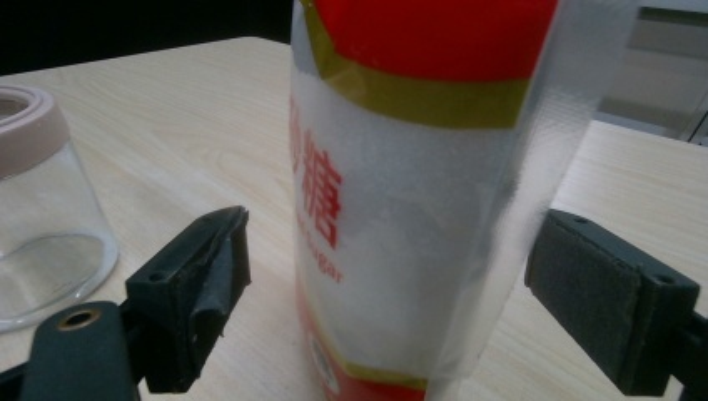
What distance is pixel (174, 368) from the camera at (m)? 0.07 m
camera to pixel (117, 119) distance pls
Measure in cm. 38 cm
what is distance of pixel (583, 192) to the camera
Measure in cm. 27 cm
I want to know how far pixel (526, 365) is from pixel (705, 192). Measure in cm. 24 cm
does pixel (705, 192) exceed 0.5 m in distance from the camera no
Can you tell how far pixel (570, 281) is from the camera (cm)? 8 cm
